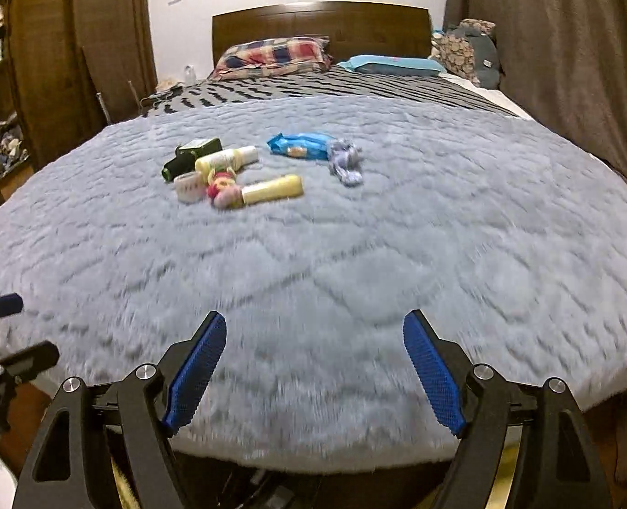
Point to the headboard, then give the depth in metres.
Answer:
(322, 28), 1.399 metres

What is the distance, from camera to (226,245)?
0.216 meters

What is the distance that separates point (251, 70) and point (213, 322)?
159.7 centimetres

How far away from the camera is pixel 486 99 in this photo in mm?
866

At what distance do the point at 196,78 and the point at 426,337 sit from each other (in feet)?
7.348

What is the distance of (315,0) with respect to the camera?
1.292 m

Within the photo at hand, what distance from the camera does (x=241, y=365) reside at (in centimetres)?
15.6

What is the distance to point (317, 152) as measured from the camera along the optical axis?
1.091 feet

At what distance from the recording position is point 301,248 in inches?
8.14

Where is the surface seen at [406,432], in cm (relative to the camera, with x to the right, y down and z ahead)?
(5.3, 10.2, 13.2)

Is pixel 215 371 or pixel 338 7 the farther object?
pixel 338 7

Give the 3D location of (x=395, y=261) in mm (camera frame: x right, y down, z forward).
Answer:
(57, 5, 193)

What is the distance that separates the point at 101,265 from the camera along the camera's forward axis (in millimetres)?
211

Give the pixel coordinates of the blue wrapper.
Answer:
(299,146)

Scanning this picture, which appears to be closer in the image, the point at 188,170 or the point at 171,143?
the point at 188,170

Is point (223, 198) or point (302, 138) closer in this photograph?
point (223, 198)

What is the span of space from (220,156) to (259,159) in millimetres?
58

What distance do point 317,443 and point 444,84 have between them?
1.452 metres

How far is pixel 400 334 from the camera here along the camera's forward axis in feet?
0.522

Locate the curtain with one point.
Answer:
[566,56]
